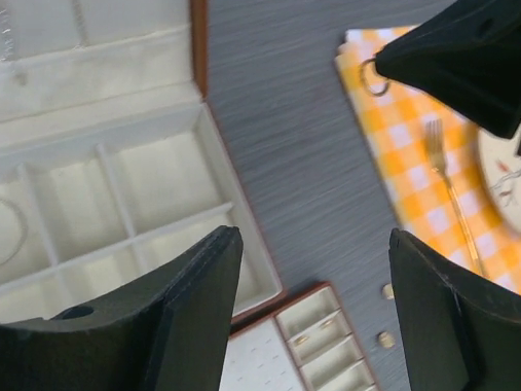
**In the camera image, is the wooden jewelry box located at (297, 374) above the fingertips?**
No.

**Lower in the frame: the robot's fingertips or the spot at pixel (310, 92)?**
The robot's fingertips.

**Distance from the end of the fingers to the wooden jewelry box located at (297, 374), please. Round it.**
About 24 centimetres.

